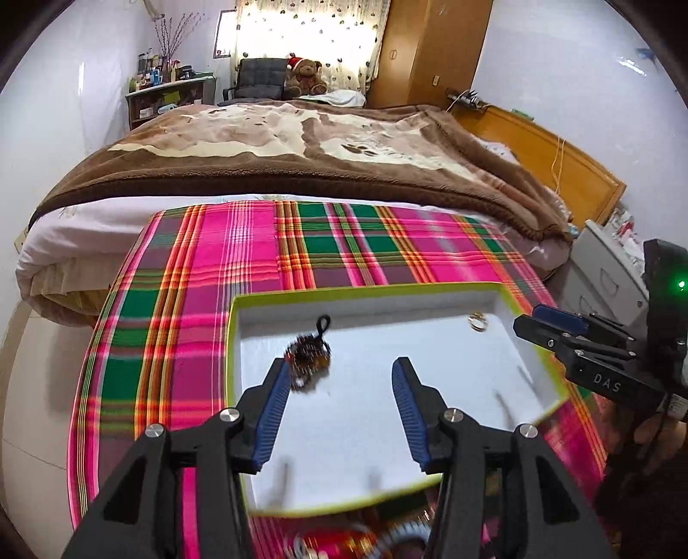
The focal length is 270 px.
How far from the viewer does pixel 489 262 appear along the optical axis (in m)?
0.34

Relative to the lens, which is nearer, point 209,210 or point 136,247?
point 136,247

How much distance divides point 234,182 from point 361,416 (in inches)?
17.17

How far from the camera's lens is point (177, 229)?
0.902ft

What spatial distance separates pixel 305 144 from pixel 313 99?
1520 millimetres

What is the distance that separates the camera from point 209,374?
0.17m

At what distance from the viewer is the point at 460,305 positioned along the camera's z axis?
0.854 ft

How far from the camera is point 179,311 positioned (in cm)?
20.4

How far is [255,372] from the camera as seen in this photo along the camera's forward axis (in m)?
0.18

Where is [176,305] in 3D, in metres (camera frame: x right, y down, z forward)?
(-0.148, 0.008, 0.207)

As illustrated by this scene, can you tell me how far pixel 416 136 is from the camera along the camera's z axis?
3.902ft

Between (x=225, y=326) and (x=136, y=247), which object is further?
(x=136, y=247)

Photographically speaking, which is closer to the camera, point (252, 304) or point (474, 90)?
point (252, 304)

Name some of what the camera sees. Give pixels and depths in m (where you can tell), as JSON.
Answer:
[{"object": "gold ring", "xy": [477, 321]}, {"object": "brown blanket", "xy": [301, 164], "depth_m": 0.473}, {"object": "dark beaded bracelet", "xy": [308, 355]}, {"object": "grey cabinet", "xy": [602, 267]}]

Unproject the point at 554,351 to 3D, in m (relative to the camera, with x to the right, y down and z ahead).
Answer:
(0.155, 0.040, 0.141)

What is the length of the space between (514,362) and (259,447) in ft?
0.86

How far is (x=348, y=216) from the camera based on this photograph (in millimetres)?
347

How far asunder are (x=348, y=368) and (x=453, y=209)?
19.14 inches
